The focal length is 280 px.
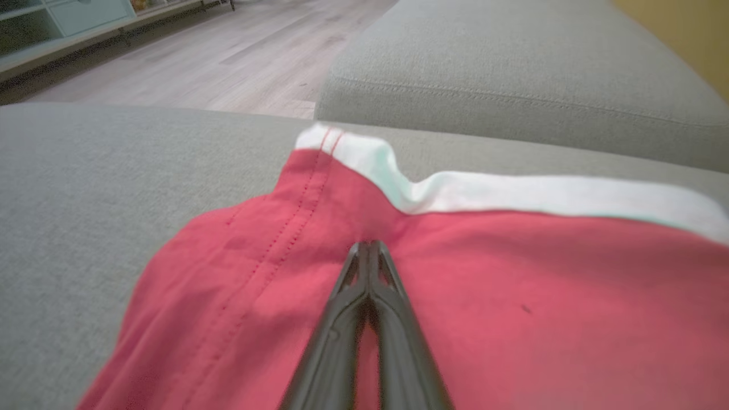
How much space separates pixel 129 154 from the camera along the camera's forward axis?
19.1 cm

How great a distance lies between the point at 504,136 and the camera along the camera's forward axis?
0.348m

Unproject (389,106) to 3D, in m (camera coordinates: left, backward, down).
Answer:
(-0.032, -0.376, -0.163)

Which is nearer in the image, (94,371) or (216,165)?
(94,371)

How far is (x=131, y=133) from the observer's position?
21.7cm

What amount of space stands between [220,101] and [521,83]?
3.759 ft

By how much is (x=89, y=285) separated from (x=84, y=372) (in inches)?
1.55

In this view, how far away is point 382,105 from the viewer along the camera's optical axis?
378 millimetres

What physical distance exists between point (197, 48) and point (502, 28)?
186.4cm

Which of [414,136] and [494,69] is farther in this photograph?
[494,69]

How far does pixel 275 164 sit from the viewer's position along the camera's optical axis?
17.5cm

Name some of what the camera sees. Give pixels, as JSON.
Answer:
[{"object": "red fabric", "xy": [512, 274]}]

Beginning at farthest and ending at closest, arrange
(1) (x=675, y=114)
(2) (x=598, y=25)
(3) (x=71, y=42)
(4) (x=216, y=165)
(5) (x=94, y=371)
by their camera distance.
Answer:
(3) (x=71, y=42) → (2) (x=598, y=25) → (1) (x=675, y=114) → (4) (x=216, y=165) → (5) (x=94, y=371)

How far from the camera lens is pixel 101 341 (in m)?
0.096

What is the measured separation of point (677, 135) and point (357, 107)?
0.384 metres

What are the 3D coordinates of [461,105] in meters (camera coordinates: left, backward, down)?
(-0.121, -0.352, -0.155)

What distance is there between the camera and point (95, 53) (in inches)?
67.07

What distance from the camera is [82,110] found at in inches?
10.41
